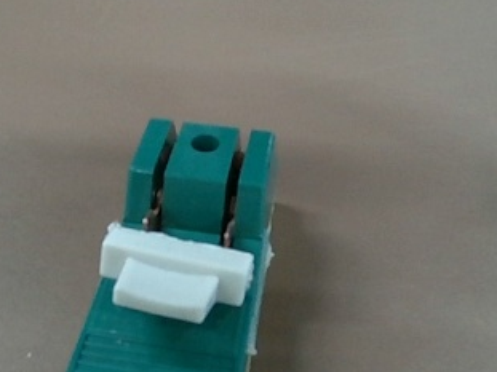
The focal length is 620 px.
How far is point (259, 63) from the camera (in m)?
0.318
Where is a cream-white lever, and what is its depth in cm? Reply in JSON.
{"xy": [173, 275], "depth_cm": 15.2}
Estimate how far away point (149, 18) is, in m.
0.353
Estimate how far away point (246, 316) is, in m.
0.165
